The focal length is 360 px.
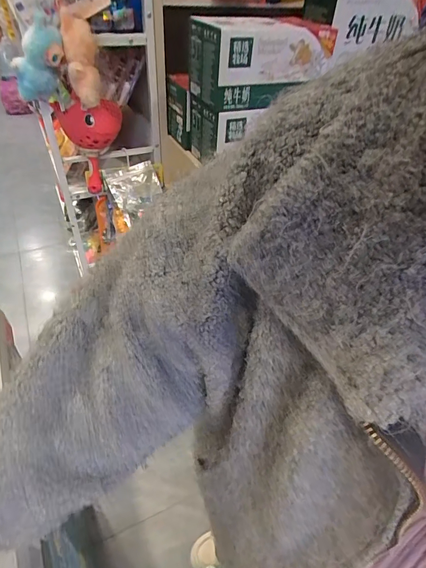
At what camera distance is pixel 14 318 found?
5.231 ft

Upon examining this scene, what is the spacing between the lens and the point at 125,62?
86.5cm

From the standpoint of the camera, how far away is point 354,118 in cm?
17.5

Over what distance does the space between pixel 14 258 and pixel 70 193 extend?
1131mm

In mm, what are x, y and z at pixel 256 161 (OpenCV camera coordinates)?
(28, -77, 224)

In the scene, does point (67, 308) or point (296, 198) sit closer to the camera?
point (296, 198)

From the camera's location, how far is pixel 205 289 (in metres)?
0.237

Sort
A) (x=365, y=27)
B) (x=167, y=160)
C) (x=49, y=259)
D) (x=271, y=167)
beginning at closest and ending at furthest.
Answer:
1. (x=271, y=167)
2. (x=365, y=27)
3. (x=167, y=160)
4. (x=49, y=259)

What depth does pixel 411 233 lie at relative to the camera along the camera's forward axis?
160 millimetres

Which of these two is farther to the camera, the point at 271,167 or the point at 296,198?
the point at 271,167

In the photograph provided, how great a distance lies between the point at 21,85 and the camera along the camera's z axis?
75.7 centimetres

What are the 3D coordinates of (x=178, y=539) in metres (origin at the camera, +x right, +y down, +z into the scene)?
(-0.106, 0.784, 1.090)

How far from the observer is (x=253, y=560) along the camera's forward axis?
14.29 inches

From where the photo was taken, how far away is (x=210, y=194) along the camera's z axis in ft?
0.845

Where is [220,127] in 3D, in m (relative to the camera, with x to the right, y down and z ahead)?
(0.016, -0.328, 0.748)

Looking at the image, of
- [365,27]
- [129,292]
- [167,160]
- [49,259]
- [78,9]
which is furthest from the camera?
[49,259]

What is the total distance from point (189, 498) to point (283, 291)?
1.188 m

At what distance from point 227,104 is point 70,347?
0.603 meters

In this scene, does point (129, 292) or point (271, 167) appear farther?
point (129, 292)

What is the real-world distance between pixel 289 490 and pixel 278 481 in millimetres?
13

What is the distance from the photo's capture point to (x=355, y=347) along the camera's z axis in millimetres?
180

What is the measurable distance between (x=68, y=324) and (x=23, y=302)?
5.169 ft
